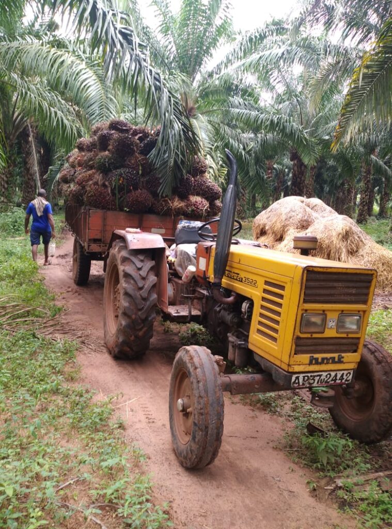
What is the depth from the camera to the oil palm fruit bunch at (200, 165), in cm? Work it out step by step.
Edges: (196, 156), (196, 176)
Physical size across the line of sight ≈ 34.0 cm
Size in pixels = 176 - 156 = 20 px
Focal length ≈ 420 px
Depth = focal length · physical size / size in pixels = 420 · 34.0 / 20 = 714.0 cm
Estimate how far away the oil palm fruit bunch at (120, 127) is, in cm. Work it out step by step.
Edges: (109, 123), (131, 129)
Physical size across the line of sight ≈ 35.8 cm
Size in pixels = √((131 - 109)² + (129 - 123)²) = 23 px
Depth = focal length · physical size / size in pixels = 420 · 35.8 / 23 = 653.7 cm
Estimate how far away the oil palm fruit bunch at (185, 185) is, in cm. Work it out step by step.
Edges: (191, 176), (179, 198)
Physical size across the line of sight ≈ 37.3 cm
Size in pixels = √((191 - 179)² + (198 - 176)²) = 25 px
Depth = focal length · physical size / size in pixels = 420 · 37.3 / 25 = 626.6 cm
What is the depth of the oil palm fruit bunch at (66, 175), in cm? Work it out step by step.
Edges: (59, 175), (74, 175)
Physical size across the line of sight ≈ 27.6 cm
Size in pixels = 74 - 59 = 15 px
Depth = focal length · physical size / size in pixels = 420 · 27.6 / 15 = 772.8 cm
